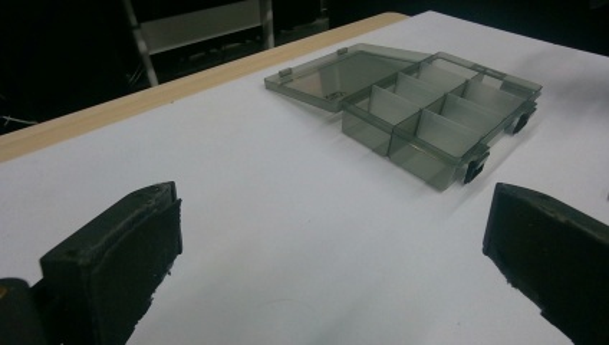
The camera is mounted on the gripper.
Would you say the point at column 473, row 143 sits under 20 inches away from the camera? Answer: yes
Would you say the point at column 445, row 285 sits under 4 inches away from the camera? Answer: no
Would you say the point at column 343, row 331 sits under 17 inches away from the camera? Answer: yes
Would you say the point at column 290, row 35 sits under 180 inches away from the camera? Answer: yes
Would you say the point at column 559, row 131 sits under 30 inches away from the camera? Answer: yes
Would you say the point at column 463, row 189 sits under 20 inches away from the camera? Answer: yes
